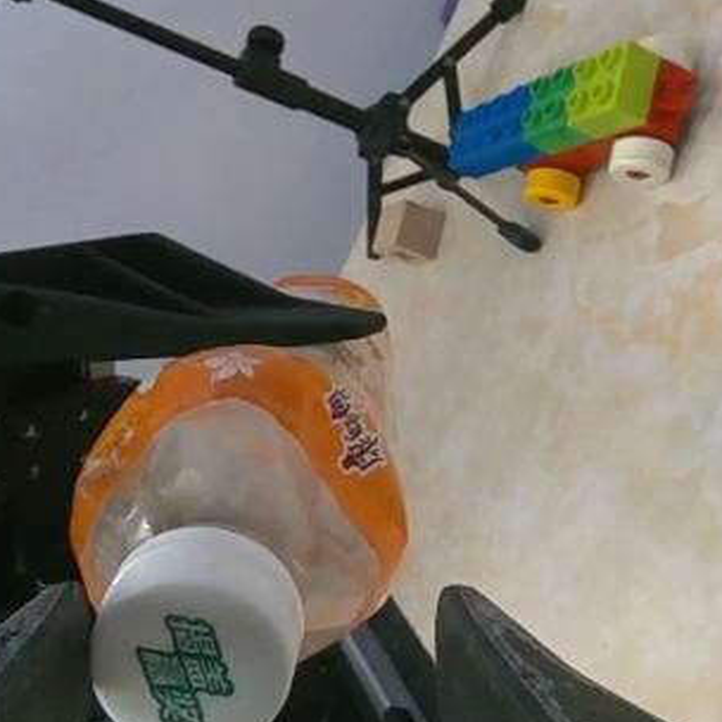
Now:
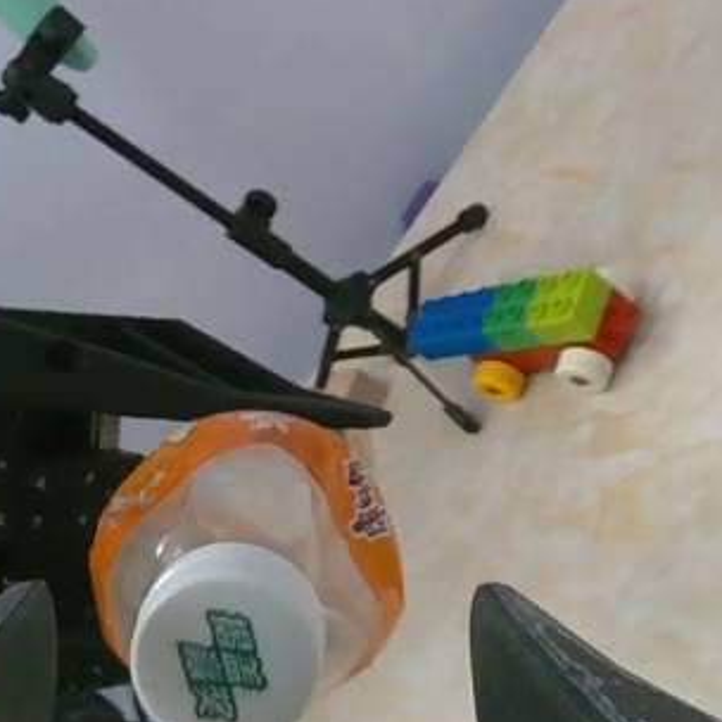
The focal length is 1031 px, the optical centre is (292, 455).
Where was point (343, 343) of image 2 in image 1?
[386, 174]
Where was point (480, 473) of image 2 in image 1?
[546, 295]
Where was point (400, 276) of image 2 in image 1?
[435, 89]
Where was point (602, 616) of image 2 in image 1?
[686, 438]
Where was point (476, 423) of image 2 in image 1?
[535, 240]
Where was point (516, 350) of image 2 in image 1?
[564, 151]
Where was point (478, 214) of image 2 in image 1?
out of view
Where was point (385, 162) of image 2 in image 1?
out of view
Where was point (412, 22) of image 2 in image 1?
out of view
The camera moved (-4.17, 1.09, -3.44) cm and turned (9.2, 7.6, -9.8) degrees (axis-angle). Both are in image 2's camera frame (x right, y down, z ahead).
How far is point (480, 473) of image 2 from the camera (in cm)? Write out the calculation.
Match in image 1: (546, 295)
Lens distortion: small
Without the rotation = (546, 295) rotated by (-9.2, -7.6, 9.8) degrees = (412, 496)
Disparity in x = 412 - 480 = -68 px
Pixels from centre = 412 - 292 = 120 px
Depth = (focal length * move right - pixels from centre * move ahead) / disparity = (1031 * (-4.17) - 120 * (-3.44)) / (-68) = (-4299.27 - (-412.8)) / (-68) = -3886.47 / (-68) = 57.2 cm
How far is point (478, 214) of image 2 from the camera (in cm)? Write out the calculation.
Match in image 1: out of view, so can't triangulate
Estimated depth: about 70.3 cm
